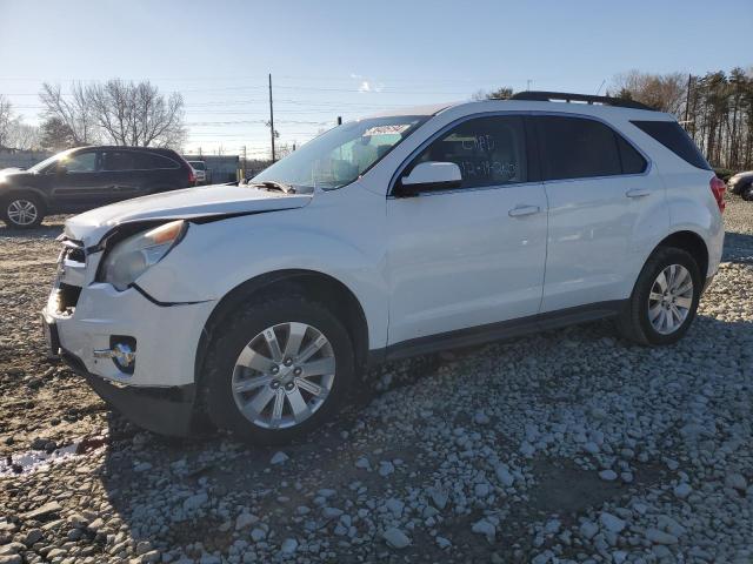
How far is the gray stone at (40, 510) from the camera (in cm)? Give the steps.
Opposite edges: (24, 517), (60, 504)
Actual size ~ 16.8 cm
Size in the image = sqrt((60 - 24)**2 + (517 - 504)**2) = 38 px
Focal length ~ 580 px
Distance = focal length * actual size / size in the image = 580 * 16.8 / 38 = 256.4 cm
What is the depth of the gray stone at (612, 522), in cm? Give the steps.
Opposite edges: (600, 515), (624, 528)
Actual size ~ 11.5 cm
Size in the image = sqrt((624 - 600)**2 + (528 - 515)**2) = 27 px
Distance = focal length * actual size / size in the image = 580 * 11.5 / 27 = 247.0 cm
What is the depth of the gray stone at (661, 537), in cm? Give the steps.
Opposite edges: (645, 531), (676, 542)
Actual size ~ 13.2 cm
Size in the image = sqrt((676 - 645)**2 + (542 - 531)**2) = 33 px
Distance = focal length * actual size / size in the image = 580 * 13.2 / 33 = 232.0 cm
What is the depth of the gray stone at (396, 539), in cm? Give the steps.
Opposite edges: (383, 538), (409, 538)
Actual size ~ 10.7 cm
Size in the image = 409 - 383 = 26 px
Distance = focal length * actual size / size in the image = 580 * 10.7 / 26 = 238.7 cm
